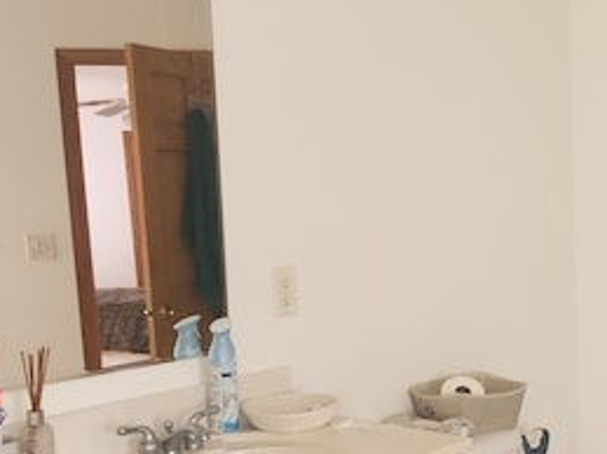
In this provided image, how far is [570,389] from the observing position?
3.07 meters

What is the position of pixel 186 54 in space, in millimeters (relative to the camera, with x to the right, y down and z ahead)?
(-235, -351, 2103)

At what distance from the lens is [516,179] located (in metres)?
2.89

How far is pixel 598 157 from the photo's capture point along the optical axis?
3098 mm

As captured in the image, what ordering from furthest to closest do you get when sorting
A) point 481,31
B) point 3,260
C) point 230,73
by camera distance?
point 481,31
point 230,73
point 3,260

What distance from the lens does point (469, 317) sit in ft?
8.92

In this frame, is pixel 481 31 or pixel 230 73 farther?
pixel 481 31

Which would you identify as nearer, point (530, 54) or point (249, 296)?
point (249, 296)

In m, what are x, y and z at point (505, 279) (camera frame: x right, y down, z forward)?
(0.59, 0.15, 2.84)

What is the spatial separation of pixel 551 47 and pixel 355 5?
0.86 meters

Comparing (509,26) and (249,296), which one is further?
(509,26)

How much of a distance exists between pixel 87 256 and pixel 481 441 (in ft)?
3.31

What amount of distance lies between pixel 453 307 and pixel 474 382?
9.8 inches

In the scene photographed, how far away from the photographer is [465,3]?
2.74 metres

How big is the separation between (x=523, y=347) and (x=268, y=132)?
1147 millimetres

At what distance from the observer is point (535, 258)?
295 cm

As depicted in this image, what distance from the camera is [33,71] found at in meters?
1.89

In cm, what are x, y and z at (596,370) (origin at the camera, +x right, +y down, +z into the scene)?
(96, 47, 310)

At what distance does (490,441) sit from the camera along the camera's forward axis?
230cm

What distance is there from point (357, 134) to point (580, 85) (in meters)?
1.03

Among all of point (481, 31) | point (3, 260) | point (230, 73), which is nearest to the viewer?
point (3, 260)

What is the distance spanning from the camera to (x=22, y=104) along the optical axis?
1.86 m

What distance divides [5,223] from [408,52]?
119cm
